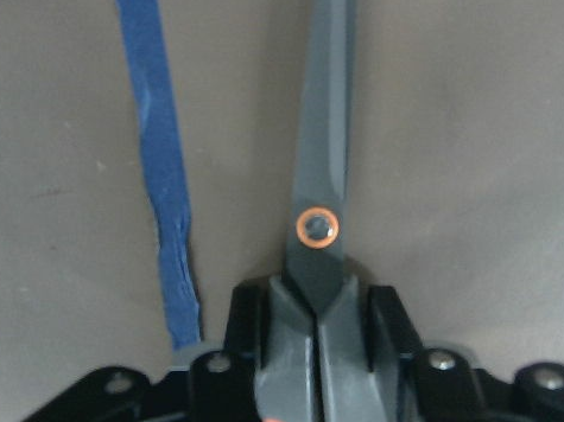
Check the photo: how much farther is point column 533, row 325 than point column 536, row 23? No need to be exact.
Roughly 2 centimetres.
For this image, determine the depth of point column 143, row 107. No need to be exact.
Roughly 14 centimetres.
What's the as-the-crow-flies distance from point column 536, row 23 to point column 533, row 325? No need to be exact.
Roughly 8 centimetres.
